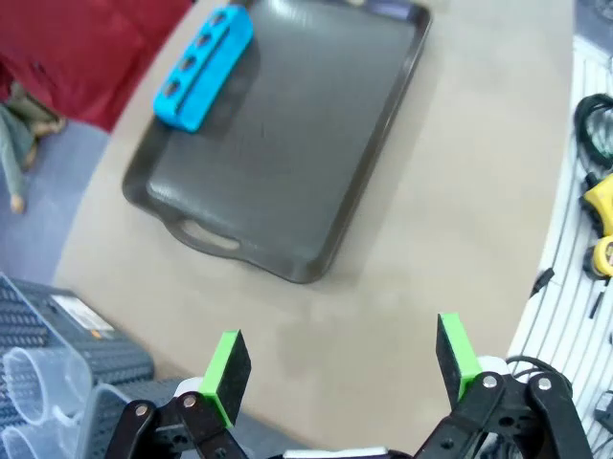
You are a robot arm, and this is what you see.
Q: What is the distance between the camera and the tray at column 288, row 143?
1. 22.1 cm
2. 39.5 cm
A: 2.
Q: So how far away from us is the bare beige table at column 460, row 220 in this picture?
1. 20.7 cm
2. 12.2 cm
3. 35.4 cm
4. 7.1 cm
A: 3.
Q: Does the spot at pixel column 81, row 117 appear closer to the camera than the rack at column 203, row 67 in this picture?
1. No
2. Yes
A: 1.
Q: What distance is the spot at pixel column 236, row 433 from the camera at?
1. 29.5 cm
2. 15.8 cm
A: 1.
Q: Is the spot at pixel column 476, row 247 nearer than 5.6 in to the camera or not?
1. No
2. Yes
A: 1.
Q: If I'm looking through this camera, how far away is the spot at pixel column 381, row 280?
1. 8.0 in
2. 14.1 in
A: 2.
